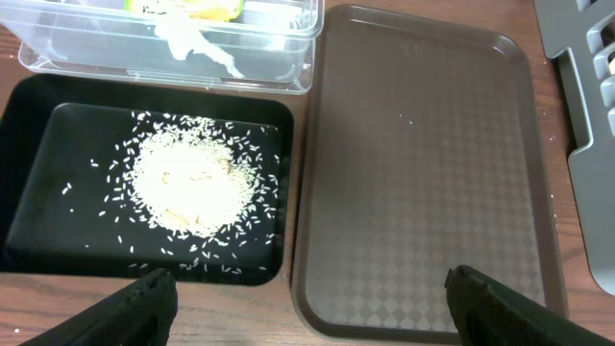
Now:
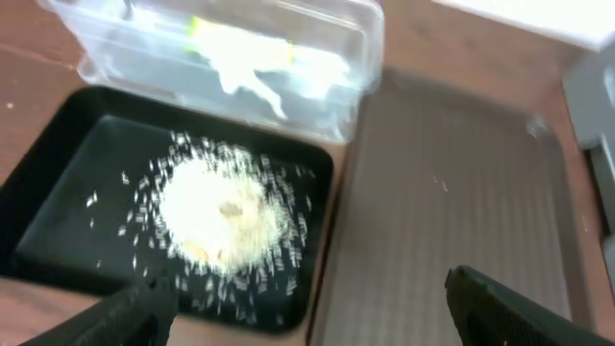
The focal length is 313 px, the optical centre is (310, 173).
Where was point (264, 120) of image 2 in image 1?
[222, 83]
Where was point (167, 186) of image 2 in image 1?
[136, 164]
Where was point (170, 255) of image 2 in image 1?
[151, 226]
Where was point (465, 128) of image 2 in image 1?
[428, 57]
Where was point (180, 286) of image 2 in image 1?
[166, 252]
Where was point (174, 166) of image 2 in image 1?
[139, 143]
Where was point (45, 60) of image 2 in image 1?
out of view
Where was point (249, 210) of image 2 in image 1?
[218, 173]
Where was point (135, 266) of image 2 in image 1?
[121, 242]
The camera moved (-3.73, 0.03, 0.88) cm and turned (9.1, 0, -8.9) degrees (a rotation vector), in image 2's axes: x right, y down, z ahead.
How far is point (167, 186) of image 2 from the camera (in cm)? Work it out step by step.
In image 1: (136, 164)
Lens distortion: small
With the camera's turn undone = (136, 164) rotated by (-9.1, 0, 8.9) degrees = (135, 187)
Disparity in x = 135 - 167 = -32 px
Pixels from centre = 135 - 310 = -175 px
Depth = (focal length × move right - pixels from centre × move ahead) / disparity = (313 × (-3.73) - (-175) × 0.88) / (-32) = (-1167.49 - (-154)) / (-32) = -1013.49 / (-32) = 31.7 cm
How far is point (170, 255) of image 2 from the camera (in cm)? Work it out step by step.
In image 1: (151, 226)
Lens distortion: small
With the camera's turn undone = (151, 226) rotated by (-9.1, 0, 8.9) degrees = (135, 252)
Disparity in x = 135 - 170 = -35 px
Pixels from centre = 135 - 310 = -175 px
Depth = (focal length × move right - pixels from centre × move ahead) / disparity = (313 × (-3.73) - (-175) × 0.88) / (-35) = (-1167.49 - (-154)) / (-35) = -1013.49 / (-35) = 29.0 cm
